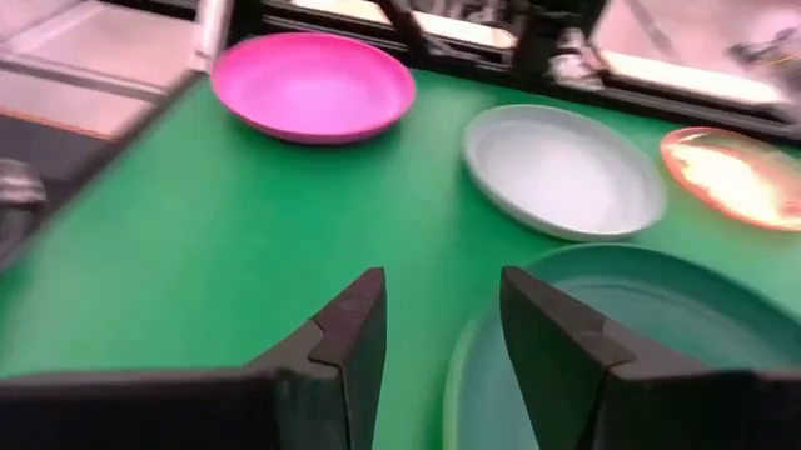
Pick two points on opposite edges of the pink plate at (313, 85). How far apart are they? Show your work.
True size ≈ 18.9 cm
Opposite edges: (213, 88), (414, 88)
Size in the image = 414 − 213 = 201 px
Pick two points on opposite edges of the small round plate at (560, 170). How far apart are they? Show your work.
True size ≈ 18.2 cm
Opposite edges: (464, 141), (665, 208)
Size in the image = √((665 − 464)² + (208 − 141)²) = 212 px
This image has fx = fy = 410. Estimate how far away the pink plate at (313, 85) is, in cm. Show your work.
Distance = focal length × true size ÷ size in the image = 410 × 18.9 ÷ 201 = 38.6 cm
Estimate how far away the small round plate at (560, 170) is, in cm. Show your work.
Distance = focal length × true size ÷ size in the image = 410 × 18.2 ÷ 212 = 35.2 cm
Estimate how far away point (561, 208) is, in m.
0.350
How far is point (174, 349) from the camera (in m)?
0.226
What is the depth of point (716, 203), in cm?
38.7
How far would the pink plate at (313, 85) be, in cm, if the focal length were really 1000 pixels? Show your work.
Distance = focal length × true size ÷ size in the image = 1000 × 18.9 ÷ 201 = 94.0 cm
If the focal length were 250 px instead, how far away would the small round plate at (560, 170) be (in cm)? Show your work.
Distance = focal length × true size ÷ size in the image = 250 × 18.2 ÷ 212 = 21.5 cm
